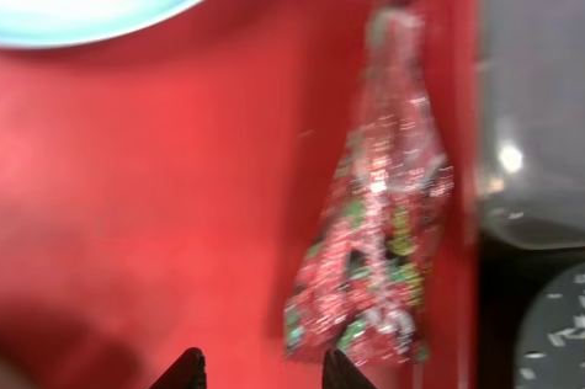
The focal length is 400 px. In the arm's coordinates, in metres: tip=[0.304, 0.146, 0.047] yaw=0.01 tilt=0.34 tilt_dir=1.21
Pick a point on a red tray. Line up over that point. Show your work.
Red tray: at (101, 172)
Spot straight below the gripper: (244, 296)
Gap right in the image ≈ -0.050 m
Gap up in the image ≈ 0.046 m
Image right, in the arm's axes = (cos(yaw), sin(yaw)) = (cos(0.01), sin(0.01)) = (1.000, 0.010)
Image up, in the arm's axes = (-sin(yaw), cos(yaw)) = (-0.010, 1.000)
Move = gap right · image right + gap up · image up = -0.050 · (1.000, 0.010) + 0.046 · (-0.010, 1.000) = (-0.050, 0.045) m
Target = tip + move = (0.304, 0.146) + (-0.050, 0.045) = (0.254, 0.191) m
Length of the move = √((-0.050)² + 0.045²) = 0.067 m
Lined up already (within 0.02 m)? 0.067 ≥ 0.02, so no
